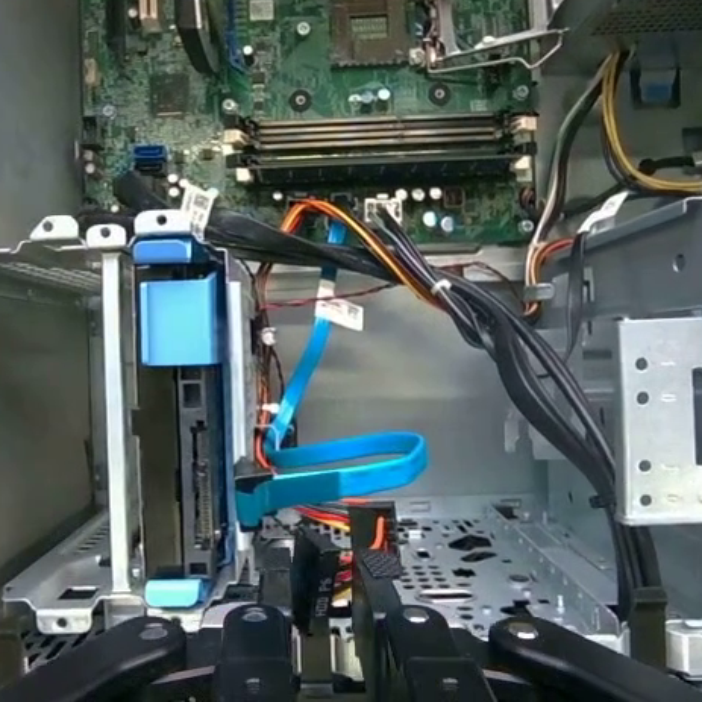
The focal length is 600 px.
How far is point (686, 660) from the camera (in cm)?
16.8
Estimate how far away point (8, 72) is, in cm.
24.0
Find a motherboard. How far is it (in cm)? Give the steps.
Pixel: (317, 102)
Endpoints: (85, 110), (534, 110)
Apparent size = 534 − 85 = 449 px
True size ≈ 24.2 cm
Distance from the camera = focal length × true size / apparent size = 600 × 24.2 / 449 = 32.3 cm
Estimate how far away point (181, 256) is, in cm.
18.2
